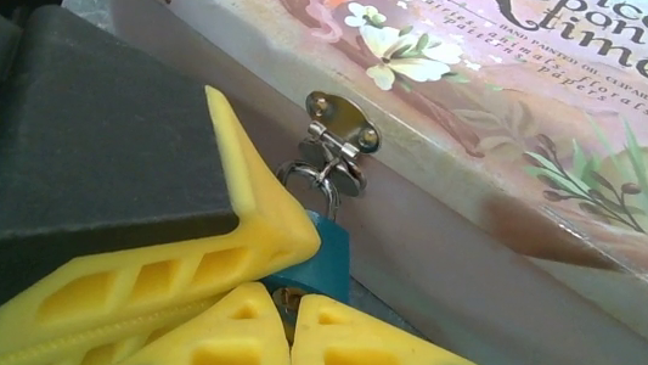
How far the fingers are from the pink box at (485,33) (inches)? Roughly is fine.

4 in

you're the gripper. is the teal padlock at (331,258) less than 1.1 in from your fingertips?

Yes

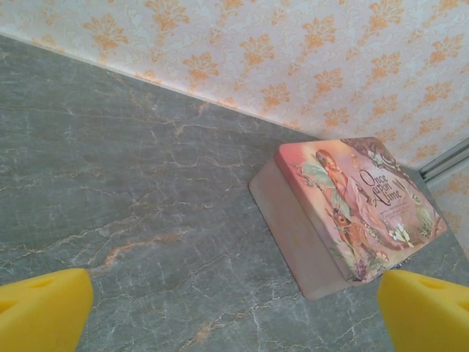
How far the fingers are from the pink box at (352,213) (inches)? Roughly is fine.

11 in

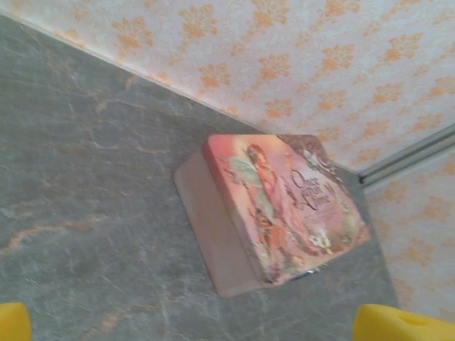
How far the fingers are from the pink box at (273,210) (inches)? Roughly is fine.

12 in

